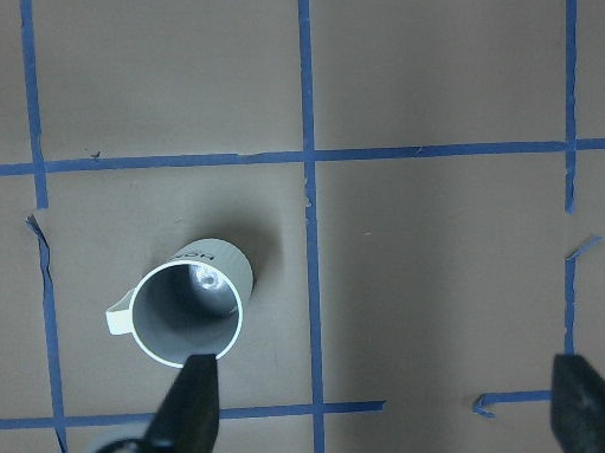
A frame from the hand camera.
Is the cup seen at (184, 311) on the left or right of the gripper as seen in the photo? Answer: left
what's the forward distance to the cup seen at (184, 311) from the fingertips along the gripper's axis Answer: approximately 0.322 meters
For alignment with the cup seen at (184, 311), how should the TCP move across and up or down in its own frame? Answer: 0.153 meters to the left and 0.106 meters down
